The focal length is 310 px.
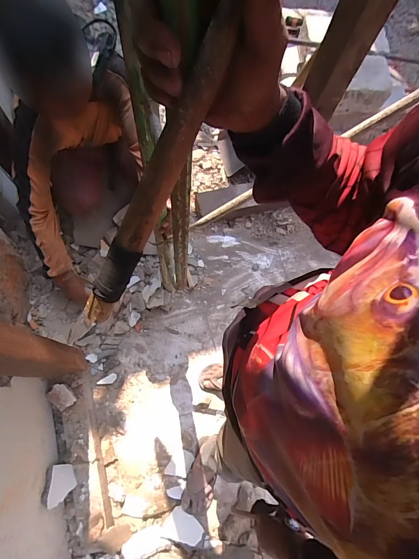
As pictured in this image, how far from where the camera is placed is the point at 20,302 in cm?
109.3

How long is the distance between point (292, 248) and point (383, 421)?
133.0cm

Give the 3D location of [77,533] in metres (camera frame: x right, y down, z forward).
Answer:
(-0.433, 0.837, 0.956)

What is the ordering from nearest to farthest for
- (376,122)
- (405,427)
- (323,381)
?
(405,427) < (323,381) < (376,122)

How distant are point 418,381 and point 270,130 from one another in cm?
23.2

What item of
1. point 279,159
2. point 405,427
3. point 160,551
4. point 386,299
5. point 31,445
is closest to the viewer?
point 405,427

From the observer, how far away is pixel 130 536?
98.9cm

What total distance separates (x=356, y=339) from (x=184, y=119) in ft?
0.639

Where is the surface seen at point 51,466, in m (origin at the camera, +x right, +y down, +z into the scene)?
(-0.514, 0.609, 0.954)

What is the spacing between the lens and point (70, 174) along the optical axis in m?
1.165

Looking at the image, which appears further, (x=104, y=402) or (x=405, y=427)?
(x=104, y=402)

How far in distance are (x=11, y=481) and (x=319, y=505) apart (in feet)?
2.950

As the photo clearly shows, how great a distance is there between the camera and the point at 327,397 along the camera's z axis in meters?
0.231

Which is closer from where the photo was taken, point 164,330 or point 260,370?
point 260,370

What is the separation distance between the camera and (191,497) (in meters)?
1.066

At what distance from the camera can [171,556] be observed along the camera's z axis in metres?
1.007

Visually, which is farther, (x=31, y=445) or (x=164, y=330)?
(x=164, y=330)

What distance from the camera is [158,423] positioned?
1.170m

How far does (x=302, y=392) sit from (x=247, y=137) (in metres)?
0.232

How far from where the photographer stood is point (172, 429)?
116.5 cm

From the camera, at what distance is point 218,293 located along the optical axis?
1358 millimetres

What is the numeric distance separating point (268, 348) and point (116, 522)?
3.592 ft

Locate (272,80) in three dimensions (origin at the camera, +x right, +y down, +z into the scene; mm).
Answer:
(45, -145, 245)
